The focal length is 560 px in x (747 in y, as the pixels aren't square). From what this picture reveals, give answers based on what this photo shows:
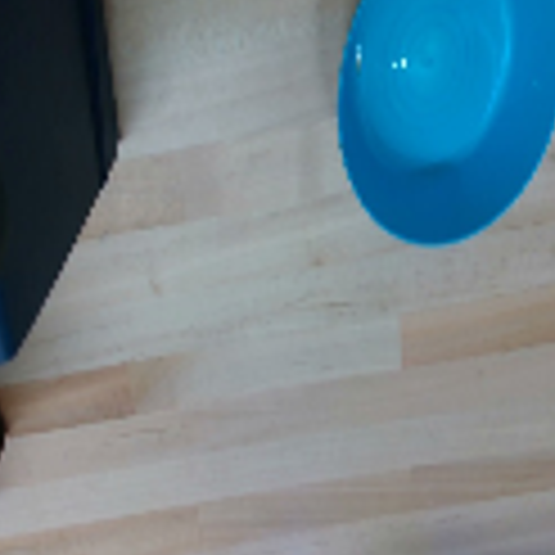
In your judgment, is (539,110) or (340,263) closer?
(539,110)

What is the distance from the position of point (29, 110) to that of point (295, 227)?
180 mm

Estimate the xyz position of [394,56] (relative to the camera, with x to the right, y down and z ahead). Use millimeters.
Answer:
(67, -95, 320)

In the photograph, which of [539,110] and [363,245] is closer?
[539,110]

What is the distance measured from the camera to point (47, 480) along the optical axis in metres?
0.441

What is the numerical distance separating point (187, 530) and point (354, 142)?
28.4cm

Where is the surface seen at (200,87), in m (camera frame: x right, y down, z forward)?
(-0.045, -0.083, 0.326)

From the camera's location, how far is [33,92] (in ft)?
0.721

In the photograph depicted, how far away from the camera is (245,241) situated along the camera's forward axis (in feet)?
1.190

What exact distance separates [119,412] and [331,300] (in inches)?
6.71

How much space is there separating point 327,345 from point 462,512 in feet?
0.551

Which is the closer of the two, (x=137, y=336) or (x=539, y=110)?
(x=539, y=110)

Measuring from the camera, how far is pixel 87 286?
0.375 metres

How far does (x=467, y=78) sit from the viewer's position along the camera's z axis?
0.324 metres

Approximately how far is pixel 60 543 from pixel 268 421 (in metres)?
0.198

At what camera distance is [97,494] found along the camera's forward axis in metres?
0.446

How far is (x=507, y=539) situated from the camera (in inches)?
18.35

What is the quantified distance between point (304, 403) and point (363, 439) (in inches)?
2.06

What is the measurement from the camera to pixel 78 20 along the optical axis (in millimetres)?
266

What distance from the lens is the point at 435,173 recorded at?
0.340m

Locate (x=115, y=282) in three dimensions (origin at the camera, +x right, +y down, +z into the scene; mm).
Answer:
(-108, 2, 374)
